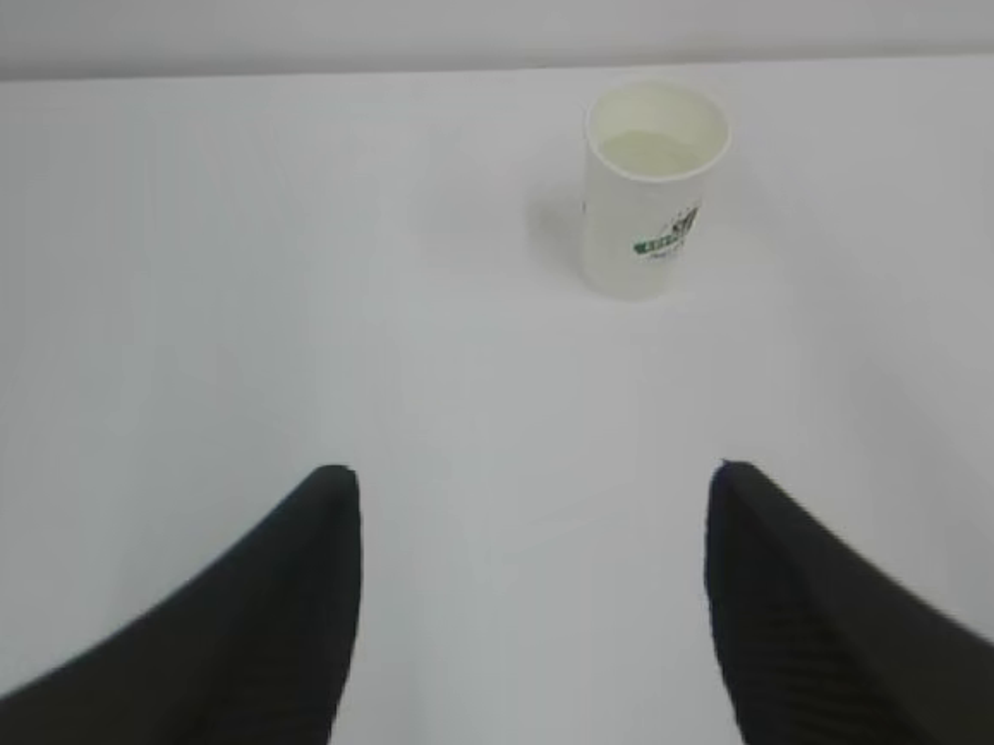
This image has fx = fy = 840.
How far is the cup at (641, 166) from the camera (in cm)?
48.1
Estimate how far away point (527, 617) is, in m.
0.385
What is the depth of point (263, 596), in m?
0.083
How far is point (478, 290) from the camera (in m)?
0.511
